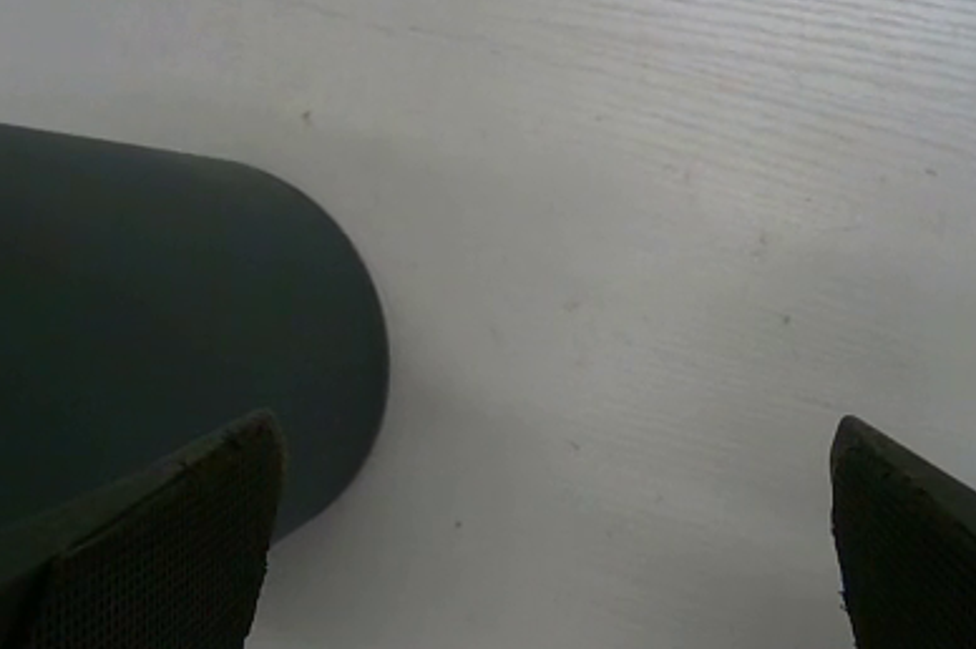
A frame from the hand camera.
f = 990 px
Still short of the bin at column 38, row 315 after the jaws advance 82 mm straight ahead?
No
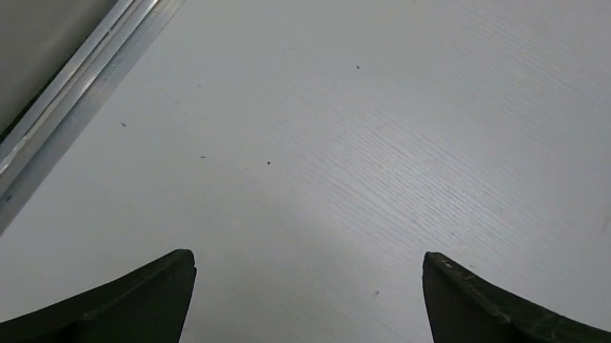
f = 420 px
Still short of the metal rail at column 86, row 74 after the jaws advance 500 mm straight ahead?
No
